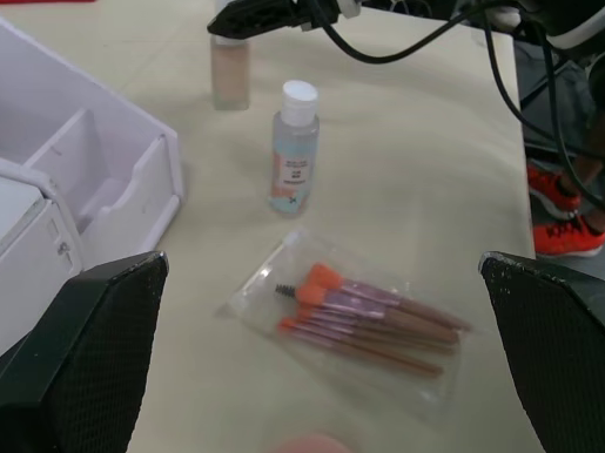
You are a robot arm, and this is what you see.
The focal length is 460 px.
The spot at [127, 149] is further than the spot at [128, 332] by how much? 24.0 centimeters
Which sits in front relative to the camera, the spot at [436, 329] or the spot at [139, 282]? the spot at [139, 282]
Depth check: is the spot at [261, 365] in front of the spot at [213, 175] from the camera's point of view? yes
